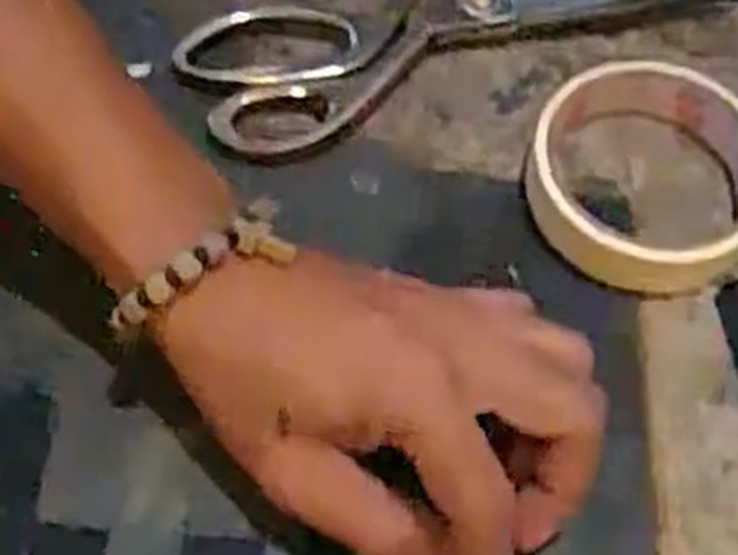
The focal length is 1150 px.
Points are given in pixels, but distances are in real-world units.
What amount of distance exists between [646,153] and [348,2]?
0.14 meters

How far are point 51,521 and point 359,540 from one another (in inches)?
3.93

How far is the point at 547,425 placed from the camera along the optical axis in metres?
0.35

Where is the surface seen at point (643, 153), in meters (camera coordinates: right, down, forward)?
(0.110, -0.050, 0.468)

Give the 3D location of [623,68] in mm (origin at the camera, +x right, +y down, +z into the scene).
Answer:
(100, -82, 455)

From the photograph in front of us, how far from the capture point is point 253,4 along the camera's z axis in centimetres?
46.3

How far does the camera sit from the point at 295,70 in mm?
454

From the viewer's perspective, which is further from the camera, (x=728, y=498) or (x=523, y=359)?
(x=728, y=498)

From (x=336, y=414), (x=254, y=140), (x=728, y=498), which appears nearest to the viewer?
(x=336, y=414)

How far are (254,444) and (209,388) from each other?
0.02 meters

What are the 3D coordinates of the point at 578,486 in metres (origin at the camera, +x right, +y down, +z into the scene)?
(0.064, 0.064, 0.356)

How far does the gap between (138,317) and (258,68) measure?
0.477 feet

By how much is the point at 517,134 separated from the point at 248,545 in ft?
0.65

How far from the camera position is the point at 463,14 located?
47.3cm

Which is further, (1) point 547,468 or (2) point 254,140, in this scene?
(2) point 254,140

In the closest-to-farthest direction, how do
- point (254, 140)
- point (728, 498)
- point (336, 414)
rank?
point (336, 414), point (728, 498), point (254, 140)

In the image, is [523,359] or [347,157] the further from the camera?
[347,157]

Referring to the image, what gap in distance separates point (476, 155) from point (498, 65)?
0.04m

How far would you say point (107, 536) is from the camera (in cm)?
36.3

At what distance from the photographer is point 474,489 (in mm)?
345

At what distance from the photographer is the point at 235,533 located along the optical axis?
0.36m

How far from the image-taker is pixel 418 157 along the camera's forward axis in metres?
0.46

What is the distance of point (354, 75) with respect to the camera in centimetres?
45.4
